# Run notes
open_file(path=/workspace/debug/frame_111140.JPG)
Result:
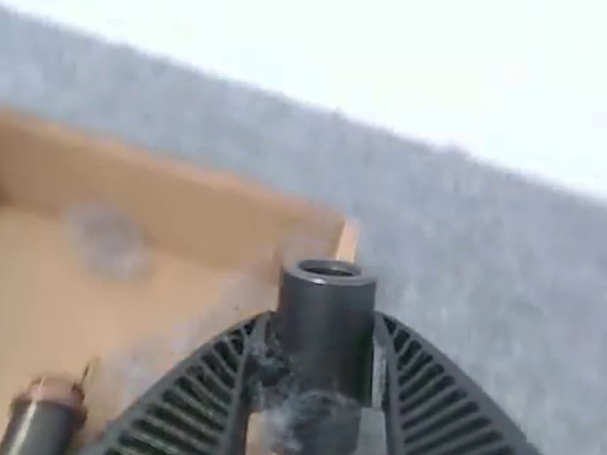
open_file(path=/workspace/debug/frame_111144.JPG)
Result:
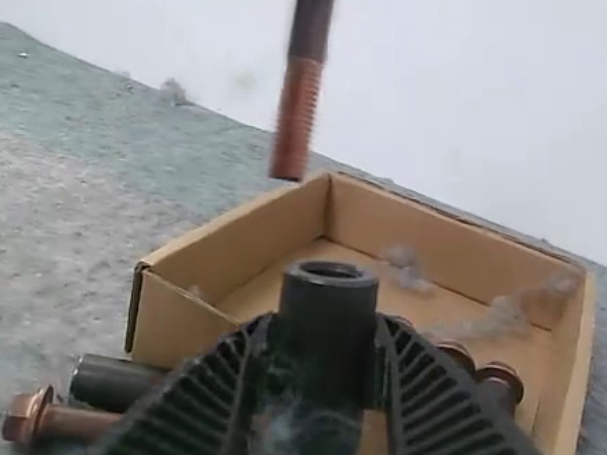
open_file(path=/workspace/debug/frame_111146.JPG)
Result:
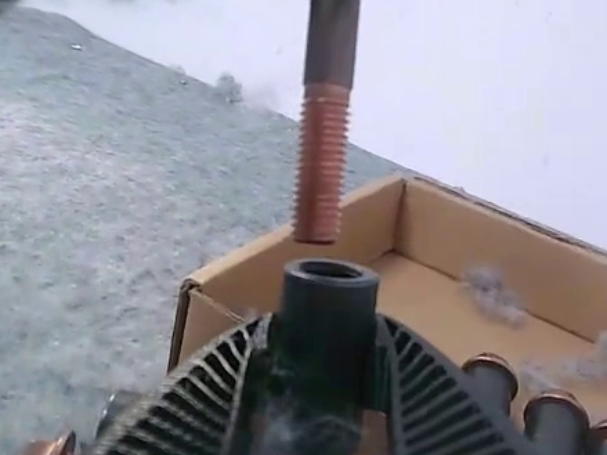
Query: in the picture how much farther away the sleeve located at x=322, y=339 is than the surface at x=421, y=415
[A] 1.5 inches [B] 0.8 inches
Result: [B]
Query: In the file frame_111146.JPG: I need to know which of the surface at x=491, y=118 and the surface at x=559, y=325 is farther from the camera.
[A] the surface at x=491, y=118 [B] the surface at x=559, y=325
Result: [A]
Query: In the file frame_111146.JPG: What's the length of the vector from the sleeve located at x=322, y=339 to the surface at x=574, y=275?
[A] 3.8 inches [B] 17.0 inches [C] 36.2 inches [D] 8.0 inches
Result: [D]
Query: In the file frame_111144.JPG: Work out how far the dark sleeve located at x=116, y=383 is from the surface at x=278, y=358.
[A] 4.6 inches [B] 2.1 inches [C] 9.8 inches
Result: [A]
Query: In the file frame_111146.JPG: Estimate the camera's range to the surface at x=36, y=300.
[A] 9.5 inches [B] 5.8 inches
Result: [A]
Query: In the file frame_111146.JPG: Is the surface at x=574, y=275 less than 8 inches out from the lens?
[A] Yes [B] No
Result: [B]
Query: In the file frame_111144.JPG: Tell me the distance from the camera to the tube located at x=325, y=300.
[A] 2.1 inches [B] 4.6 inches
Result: [B]
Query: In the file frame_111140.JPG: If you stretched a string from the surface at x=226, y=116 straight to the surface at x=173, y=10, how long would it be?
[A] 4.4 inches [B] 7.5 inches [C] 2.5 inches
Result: [C]
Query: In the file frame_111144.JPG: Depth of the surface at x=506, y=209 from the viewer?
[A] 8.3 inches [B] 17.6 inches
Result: [B]
